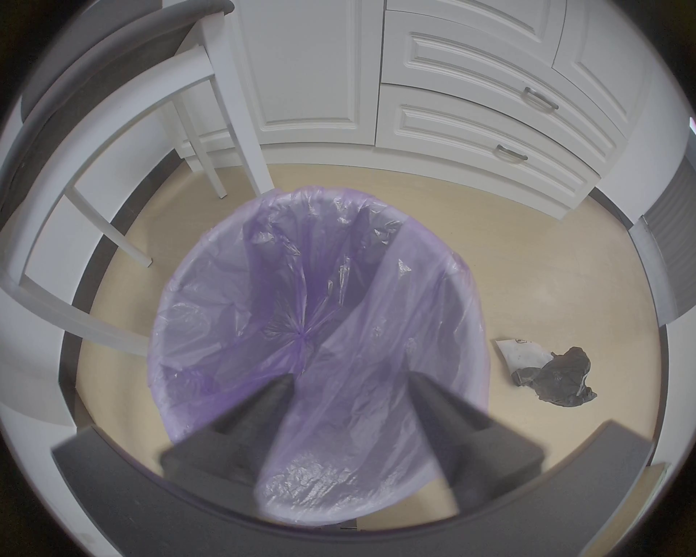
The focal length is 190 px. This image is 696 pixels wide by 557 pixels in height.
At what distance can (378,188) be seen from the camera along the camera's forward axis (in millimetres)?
511

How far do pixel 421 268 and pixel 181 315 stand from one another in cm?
18.8

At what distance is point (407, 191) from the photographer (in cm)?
50.5

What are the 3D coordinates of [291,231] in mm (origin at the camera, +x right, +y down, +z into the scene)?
(-49, -42, 159)

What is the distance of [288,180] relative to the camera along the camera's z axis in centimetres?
54.1

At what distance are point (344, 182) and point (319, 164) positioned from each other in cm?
14.0

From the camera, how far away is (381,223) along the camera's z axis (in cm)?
13.9

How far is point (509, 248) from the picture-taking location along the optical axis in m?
0.415

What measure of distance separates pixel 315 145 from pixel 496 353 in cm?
72.4

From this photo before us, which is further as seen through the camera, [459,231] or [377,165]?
[377,165]

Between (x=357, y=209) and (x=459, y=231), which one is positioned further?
(x=459, y=231)

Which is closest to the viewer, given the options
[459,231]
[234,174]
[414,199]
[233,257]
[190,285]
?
[190,285]

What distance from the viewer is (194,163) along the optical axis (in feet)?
1.921

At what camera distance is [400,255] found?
13.6 centimetres

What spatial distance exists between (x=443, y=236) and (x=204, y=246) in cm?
47.3

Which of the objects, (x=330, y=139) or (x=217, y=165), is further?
(x=217, y=165)

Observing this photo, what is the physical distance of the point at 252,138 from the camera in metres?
0.184

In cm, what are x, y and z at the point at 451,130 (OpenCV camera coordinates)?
(27.6, -39.5, 37.8)

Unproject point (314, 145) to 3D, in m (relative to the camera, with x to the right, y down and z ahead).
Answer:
(-0.101, -0.416, 0.506)

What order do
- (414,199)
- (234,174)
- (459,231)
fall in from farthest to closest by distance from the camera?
(234,174)
(414,199)
(459,231)

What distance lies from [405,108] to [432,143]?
0.404 ft

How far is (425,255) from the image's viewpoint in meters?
0.129

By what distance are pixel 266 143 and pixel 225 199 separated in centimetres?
22.9
